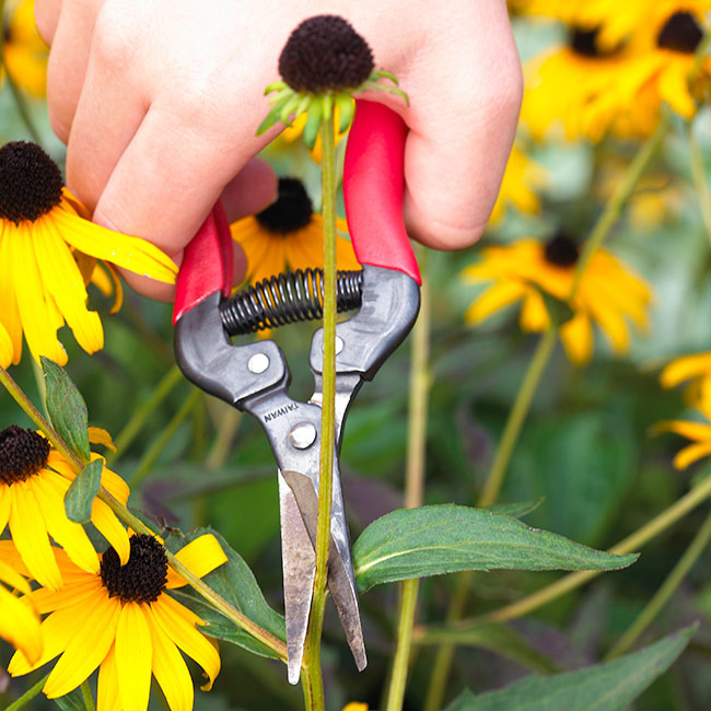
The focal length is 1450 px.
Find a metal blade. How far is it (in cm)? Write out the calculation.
Position in the image: (294, 577)
Edge pixels: (279, 471), (296, 682)
Span in pixels = sqrt((296 - 279)^2 + (682 - 471)^2) = 212 px
Actual span ≈ 4.4 cm
Depth = focal length * actual span / span in pixels = 1450 * 4.4 / 212 = 30.1 cm
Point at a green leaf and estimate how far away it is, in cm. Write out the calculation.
Position in the image: (463, 546)
Edge pixels: (353, 546), (636, 555)
Span in pixels = sqrt((636 - 353)^2 + (555 - 546)^2) = 283 px
Actual span ≈ 5.7 cm
Depth = focal length * actual span / span in pixels = 1450 * 5.7 / 283 = 29.2 cm
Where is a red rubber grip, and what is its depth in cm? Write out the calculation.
Position in the image: (376, 189)
Edge pixels: (368, 102), (387, 268)
Span in pixels = sqrt((387 - 368)^2 + (268 - 102)^2) = 167 px
Actual span ≈ 3.9 cm
Depth = focal length * actual span / span in pixels = 1450 * 3.9 / 167 = 33.9 cm
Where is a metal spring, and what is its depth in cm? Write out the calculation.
Position in the image: (288, 300)
Edge pixels: (221, 316), (362, 282)
Span in pixels = sqrt((362 - 221)^2 + (316 - 282)^2) = 145 px
Actual span ≈ 3.3 cm
Depth = focal length * actual span / span in pixels = 1450 * 3.3 / 145 = 33.0 cm
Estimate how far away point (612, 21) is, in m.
0.529
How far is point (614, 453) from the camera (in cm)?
54.7
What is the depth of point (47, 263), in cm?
32.4
